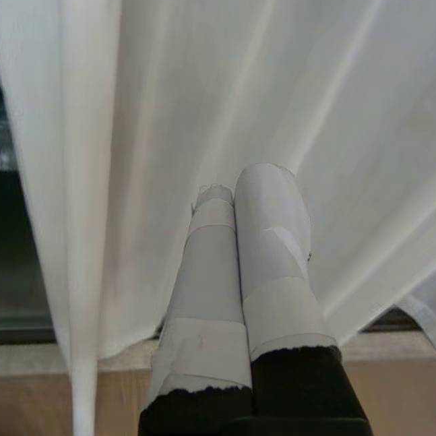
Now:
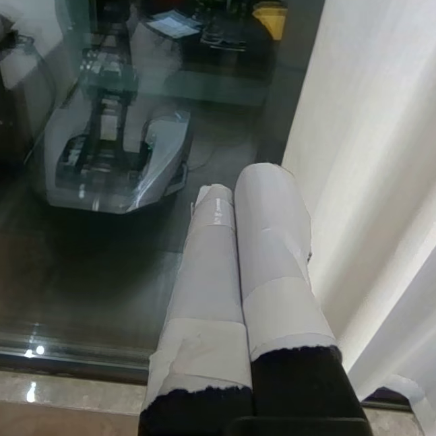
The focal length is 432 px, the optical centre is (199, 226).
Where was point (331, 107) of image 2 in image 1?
[5, 35]
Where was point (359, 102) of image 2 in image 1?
[30, 28]
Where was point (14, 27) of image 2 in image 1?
out of view
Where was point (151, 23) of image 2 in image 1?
out of view
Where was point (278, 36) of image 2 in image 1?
out of view
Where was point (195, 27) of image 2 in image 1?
out of view
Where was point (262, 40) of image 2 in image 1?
out of view
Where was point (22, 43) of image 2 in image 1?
out of view
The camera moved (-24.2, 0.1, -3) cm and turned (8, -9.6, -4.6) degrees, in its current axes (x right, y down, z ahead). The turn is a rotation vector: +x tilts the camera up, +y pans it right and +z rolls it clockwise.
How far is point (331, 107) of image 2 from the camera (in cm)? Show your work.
Same point in image 1: (5, 35)
Lens distortion: small
With the camera's turn undone = (5, 35) rotated by (-8, 9.6, 4.6) degrees = (106, 101)
Disparity in x = 106 - 331 = -225 px
Pixels from centre = 106 - 199 = -93 px
Depth = (focal length · move right - pixels from centre · move ahead) / disparity = (432 · (-24.2) - (-93) · (-3)) / (-225) = (-10454.4 - 279) / (-225) = -10733.4 / (-225) = 47.7 cm
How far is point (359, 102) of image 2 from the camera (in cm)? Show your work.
Same point in image 1: (30, 28)
Lens distortion: small
With the camera's turn undone = (30, 28) rotated by (-8, 9.6, 4.6) degrees = (128, 95)
Disparity in x = 128 - 359 = -231 px
Pixels from centre = 128 - 199 = -71 px
Depth = (focal length · move right - pixels from centre · move ahead) / disparity = (432 · (-24.2) - (-71) · (-3)) / (-231) = (-10454.4 - 213) / (-231) = -10667.4 / (-231) = 46.2 cm
